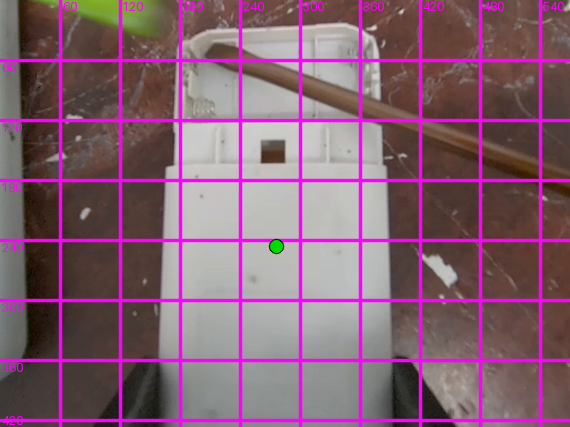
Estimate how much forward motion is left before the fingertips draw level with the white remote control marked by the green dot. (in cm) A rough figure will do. about 1 cm
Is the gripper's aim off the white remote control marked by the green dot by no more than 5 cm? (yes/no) yes
